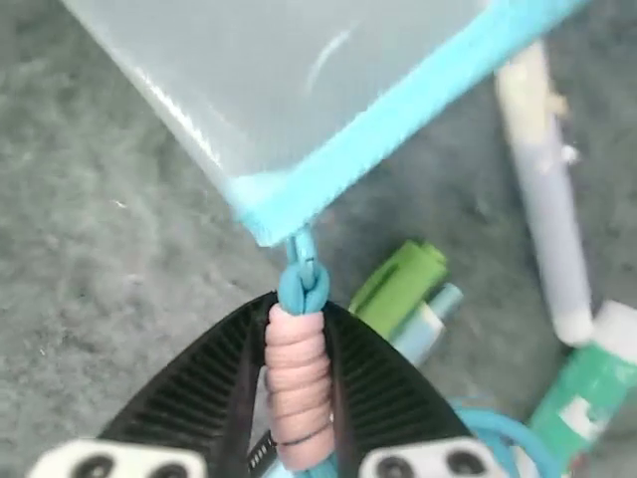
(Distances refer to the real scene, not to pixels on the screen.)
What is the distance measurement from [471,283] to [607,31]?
0.081m

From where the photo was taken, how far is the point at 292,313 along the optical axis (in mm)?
115

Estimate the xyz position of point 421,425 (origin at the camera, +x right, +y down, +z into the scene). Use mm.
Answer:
(18, 35, 85)

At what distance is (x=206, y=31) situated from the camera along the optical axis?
4.68 inches

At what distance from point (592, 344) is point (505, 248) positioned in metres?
0.042

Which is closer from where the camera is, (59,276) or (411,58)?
(411,58)

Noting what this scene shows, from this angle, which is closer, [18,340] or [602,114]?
[602,114]

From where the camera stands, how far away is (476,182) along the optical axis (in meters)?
0.135

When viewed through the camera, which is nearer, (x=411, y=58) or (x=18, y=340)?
(x=411, y=58)

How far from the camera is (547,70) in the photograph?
125 millimetres

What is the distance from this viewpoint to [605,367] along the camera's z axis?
14.2 cm

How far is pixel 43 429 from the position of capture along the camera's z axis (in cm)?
16.5

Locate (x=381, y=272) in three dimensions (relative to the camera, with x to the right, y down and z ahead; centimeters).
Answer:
(1.7, 1.1, 14.3)

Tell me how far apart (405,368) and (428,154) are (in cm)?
6.4

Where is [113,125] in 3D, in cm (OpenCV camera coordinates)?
(-6.0, -3.2, 12.7)

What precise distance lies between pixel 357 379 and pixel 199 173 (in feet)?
0.245

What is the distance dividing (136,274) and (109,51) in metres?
0.065

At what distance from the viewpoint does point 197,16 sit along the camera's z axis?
0.118 metres

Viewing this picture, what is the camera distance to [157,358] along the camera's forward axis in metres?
0.154

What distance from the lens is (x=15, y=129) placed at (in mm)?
127

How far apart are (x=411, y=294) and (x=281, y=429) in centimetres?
5.5
